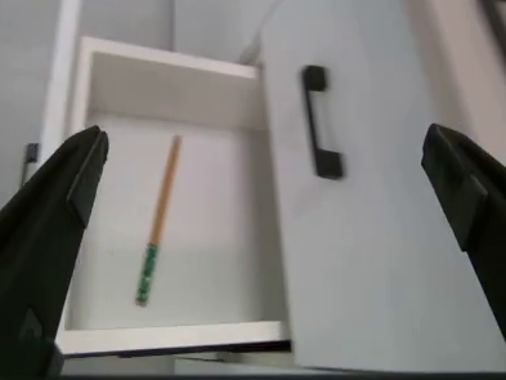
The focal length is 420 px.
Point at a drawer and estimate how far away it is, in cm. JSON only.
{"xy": [152, 94], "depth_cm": 54.7}
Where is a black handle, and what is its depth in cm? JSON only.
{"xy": [314, 83], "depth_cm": 34.8}
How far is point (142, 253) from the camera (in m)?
0.517
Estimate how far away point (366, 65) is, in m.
0.312
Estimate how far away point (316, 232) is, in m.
0.357
